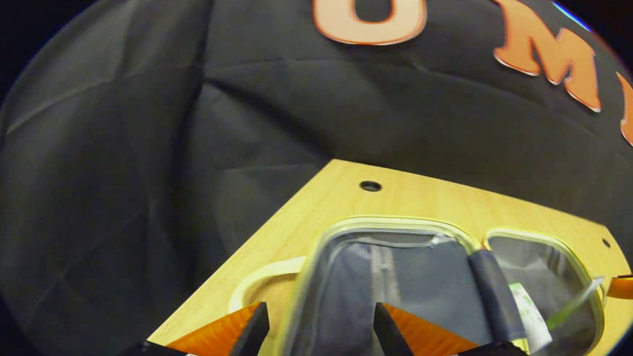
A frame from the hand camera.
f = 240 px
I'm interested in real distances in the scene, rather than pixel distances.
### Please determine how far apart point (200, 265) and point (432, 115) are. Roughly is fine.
About 87 centimetres.

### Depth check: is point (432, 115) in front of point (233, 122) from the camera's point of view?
Yes.

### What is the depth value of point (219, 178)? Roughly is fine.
About 66 centimetres.

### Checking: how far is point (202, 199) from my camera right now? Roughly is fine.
About 65 centimetres.

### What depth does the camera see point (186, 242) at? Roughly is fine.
About 61 centimetres.

